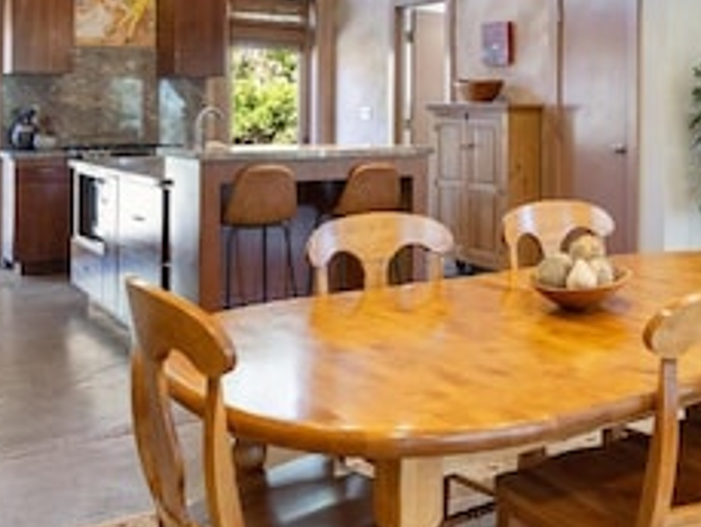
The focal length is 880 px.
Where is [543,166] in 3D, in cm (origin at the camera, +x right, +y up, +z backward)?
(134, 68, -597)

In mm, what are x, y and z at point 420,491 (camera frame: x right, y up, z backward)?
(129, -376, -1594)

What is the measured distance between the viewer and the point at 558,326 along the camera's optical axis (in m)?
2.14

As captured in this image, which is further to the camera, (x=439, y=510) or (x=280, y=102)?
(x=280, y=102)

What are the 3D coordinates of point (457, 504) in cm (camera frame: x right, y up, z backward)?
(35, -74, -295)

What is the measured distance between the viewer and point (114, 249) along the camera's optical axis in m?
5.25

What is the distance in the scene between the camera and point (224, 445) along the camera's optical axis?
1.58 metres

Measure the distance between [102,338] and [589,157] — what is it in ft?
10.2

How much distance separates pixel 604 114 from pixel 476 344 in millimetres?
3818

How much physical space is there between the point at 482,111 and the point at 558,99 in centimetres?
58

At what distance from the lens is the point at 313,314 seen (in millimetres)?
2300

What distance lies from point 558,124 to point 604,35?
726 millimetres

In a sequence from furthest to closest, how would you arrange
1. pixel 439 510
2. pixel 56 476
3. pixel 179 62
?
pixel 179 62, pixel 56 476, pixel 439 510

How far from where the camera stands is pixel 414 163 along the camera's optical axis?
4.85 m

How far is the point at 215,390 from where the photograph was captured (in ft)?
5.05

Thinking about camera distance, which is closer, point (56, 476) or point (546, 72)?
point (56, 476)

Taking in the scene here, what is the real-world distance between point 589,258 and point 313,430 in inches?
40.8

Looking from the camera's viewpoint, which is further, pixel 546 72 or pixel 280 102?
pixel 280 102

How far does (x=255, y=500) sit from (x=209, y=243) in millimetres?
2490

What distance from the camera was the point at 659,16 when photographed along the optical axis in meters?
4.94

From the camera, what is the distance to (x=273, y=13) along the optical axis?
333 inches

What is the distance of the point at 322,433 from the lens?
60.3 inches

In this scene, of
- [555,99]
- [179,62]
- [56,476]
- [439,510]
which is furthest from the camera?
[179,62]
